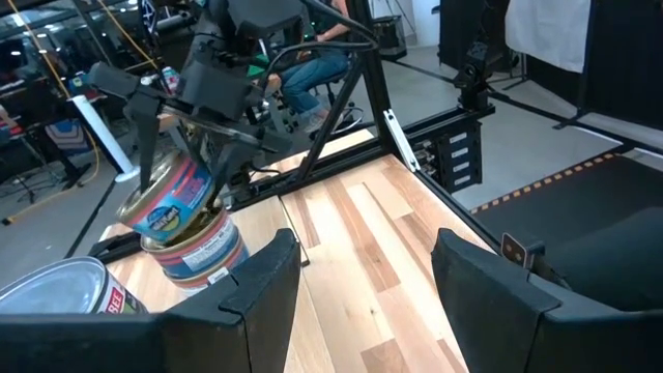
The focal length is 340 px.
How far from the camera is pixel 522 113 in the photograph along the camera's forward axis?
259.9 centimetres

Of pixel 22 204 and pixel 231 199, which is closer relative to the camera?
pixel 231 199

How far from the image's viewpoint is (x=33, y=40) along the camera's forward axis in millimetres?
3292

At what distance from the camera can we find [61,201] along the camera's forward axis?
11.430ft

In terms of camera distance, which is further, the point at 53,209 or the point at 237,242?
the point at 53,209

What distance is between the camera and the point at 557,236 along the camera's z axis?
60.04 inches

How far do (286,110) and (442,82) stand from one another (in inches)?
72.23

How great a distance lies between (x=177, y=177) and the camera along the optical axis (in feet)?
0.999

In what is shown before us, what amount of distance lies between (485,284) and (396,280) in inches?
17.10

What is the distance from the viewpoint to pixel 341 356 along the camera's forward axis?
41.6cm

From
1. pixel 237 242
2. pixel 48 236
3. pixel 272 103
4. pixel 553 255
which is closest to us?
pixel 237 242

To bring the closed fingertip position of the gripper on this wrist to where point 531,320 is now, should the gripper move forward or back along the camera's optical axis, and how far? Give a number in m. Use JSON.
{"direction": "back", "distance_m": 0.050}

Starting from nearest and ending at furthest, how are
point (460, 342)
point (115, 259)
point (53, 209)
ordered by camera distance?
point (460, 342)
point (115, 259)
point (53, 209)

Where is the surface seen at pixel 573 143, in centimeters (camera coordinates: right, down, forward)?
(150.0, -29.2, 208.8)

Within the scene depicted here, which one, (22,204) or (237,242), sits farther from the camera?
(22,204)

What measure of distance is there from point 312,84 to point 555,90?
1958 mm

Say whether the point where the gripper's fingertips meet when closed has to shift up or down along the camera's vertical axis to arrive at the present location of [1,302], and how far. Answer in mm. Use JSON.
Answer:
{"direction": "down", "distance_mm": 34}

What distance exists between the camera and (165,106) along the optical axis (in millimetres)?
304

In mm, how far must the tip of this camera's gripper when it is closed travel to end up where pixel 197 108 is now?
259

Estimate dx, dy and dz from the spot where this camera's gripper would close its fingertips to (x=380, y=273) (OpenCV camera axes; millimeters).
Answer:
(59, 107, 400)

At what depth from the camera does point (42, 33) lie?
3.345m

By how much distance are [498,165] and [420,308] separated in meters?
1.956

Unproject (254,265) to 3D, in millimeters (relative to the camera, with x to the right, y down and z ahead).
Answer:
(-19, 18, 79)

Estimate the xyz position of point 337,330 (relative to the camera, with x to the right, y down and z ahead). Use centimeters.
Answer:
(0.3, 18.9, 45.0)

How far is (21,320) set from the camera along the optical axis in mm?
35

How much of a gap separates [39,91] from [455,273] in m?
4.351

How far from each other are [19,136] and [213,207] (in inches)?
170.10
